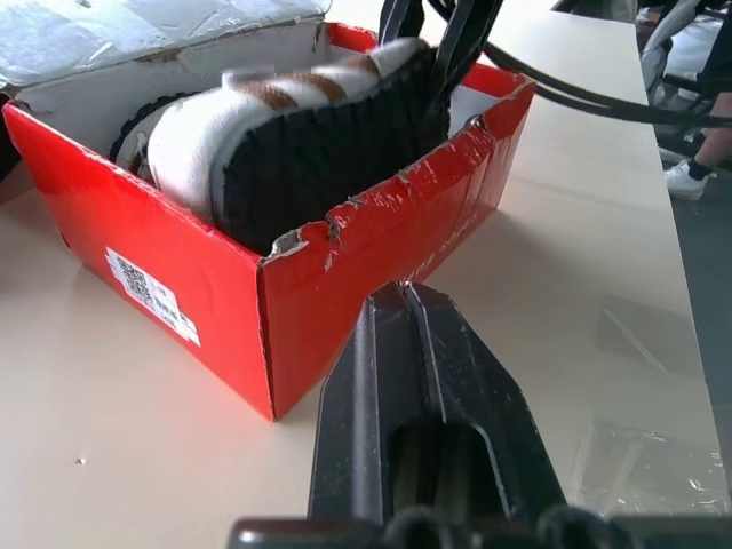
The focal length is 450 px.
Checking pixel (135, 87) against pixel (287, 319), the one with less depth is pixel (287, 319).
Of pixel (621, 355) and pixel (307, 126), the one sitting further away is pixel (621, 355).
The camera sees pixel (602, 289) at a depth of 23.8 cm.
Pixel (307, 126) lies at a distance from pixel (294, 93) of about 1.2 cm.
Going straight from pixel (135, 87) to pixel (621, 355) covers 25.7 cm.
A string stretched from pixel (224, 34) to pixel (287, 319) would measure 18.2 cm.
